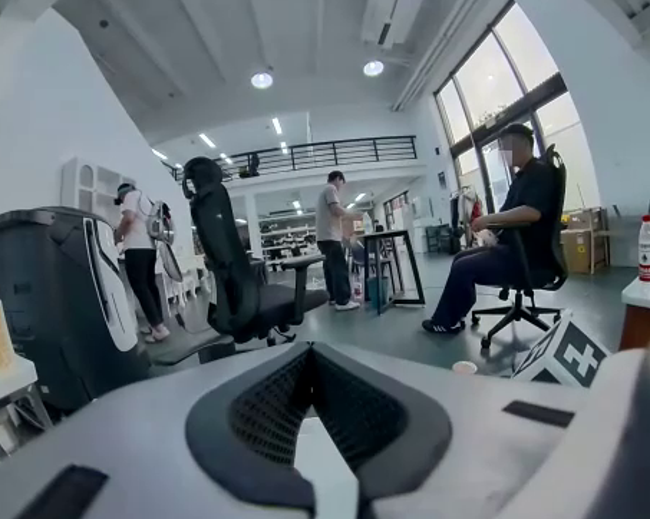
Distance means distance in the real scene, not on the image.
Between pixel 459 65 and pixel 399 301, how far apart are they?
19.616ft

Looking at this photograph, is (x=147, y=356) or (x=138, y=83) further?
(x=138, y=83)

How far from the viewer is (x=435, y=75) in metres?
4.392

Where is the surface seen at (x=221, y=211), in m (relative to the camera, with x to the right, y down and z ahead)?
(-0.412, -0.189, 0.792)

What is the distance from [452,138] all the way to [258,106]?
5.760 meters

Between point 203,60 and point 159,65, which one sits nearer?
point 159,65

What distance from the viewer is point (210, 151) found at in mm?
6460

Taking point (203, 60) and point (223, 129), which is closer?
point (203, 60)

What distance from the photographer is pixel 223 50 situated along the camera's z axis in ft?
12.508

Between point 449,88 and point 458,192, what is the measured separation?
2.932 metres

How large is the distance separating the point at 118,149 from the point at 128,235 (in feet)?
5.399

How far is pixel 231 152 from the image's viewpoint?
22.003ft

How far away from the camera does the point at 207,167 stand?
2.647 ft

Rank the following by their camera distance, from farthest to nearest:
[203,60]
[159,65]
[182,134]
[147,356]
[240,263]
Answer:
[182,134]
[203,60]
[159,65]
[147,356]
[240,263]

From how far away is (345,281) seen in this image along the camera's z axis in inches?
92.32

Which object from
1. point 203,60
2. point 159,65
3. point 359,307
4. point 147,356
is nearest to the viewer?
point 147,356

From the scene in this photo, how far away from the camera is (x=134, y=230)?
1.572m

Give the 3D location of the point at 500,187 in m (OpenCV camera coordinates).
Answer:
(3.883, -1.499, 3.923)

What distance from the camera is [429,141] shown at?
557.6 centimetres

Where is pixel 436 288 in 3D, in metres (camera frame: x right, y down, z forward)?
(1.368, 0.375, 2.519)

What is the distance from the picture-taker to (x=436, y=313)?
1434 millimetres

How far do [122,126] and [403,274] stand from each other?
14.202 ft

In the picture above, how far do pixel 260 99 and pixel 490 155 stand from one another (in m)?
6.485
